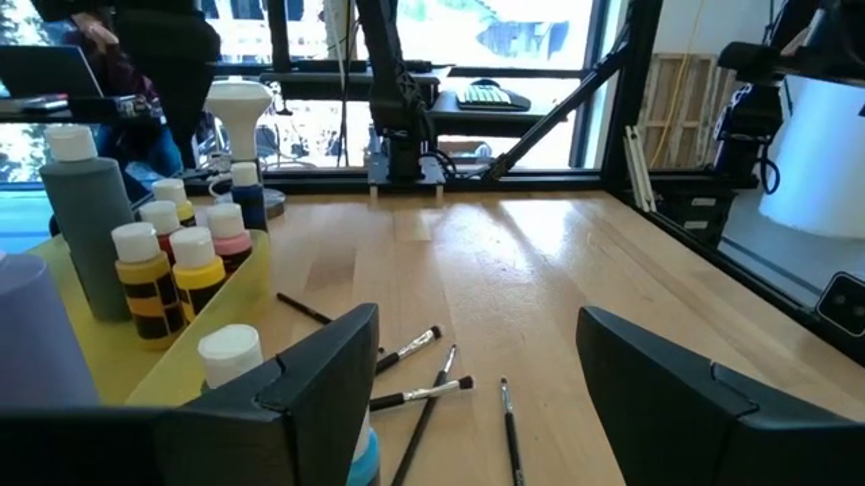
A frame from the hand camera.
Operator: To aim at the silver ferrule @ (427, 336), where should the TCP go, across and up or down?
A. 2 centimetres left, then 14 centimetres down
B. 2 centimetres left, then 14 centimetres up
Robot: A
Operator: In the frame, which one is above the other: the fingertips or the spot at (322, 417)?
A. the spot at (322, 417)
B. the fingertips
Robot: B
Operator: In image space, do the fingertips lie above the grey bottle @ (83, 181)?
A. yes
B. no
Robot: B
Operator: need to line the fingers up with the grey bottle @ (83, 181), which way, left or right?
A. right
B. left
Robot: B
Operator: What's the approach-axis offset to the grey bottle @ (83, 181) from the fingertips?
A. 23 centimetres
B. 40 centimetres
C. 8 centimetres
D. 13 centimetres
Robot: A
